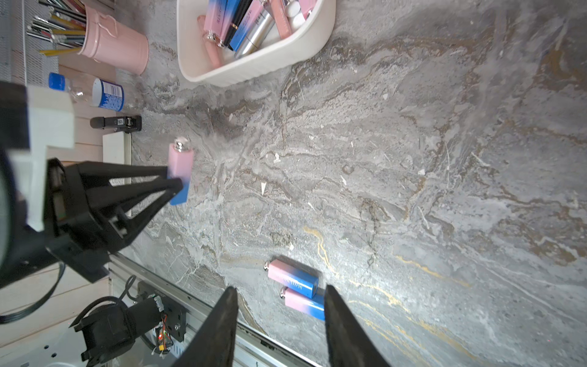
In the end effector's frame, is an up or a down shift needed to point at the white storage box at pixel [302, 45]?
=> up
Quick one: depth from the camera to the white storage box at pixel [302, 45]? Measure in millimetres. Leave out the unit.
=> 233
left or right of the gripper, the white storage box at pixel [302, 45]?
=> right
